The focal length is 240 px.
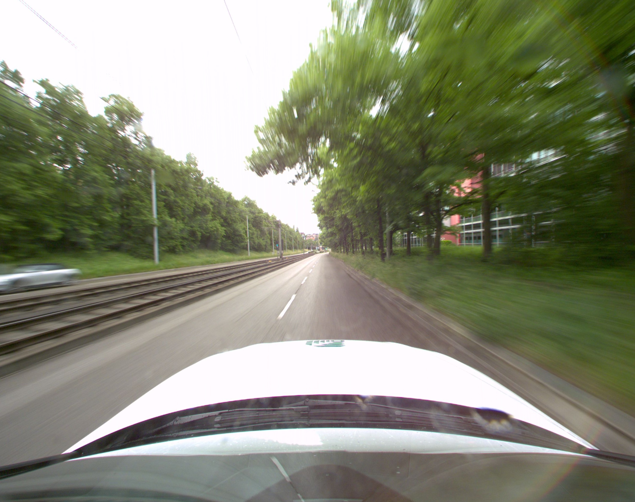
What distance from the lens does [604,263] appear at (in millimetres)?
8772

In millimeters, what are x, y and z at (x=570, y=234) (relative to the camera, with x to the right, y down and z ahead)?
(9455, -561, 9022)

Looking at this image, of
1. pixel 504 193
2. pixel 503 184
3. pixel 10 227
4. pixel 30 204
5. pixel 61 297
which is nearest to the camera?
pixel 61 297

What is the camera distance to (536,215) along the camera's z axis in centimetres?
1060

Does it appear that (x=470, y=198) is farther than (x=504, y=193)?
Yes

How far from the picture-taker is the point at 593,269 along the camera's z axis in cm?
837

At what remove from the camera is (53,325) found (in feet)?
17.9

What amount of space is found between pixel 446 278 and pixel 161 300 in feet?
27.2

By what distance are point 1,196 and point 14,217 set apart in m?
1.48

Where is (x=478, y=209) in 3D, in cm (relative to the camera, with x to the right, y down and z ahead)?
(1105, -280, 1677)

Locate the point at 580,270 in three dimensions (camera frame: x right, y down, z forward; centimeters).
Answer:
(925, 75, 849)

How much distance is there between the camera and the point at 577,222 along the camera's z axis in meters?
8.86

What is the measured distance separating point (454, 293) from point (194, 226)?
41.6 m

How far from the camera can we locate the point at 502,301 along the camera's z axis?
4.04 m

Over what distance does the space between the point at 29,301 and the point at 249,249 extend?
54278 millimetres

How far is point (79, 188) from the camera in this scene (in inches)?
822

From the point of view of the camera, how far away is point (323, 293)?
8511mm

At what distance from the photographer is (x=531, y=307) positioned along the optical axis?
153 inches

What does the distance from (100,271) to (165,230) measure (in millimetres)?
14987

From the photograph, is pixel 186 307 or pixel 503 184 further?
pixel 503 184

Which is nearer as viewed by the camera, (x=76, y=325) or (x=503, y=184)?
(x=76, y=325)

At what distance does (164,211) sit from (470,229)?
158 feet

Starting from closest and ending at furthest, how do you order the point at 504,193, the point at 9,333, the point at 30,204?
the point at 9,333 → the point at 504,193 → the point at 30,204
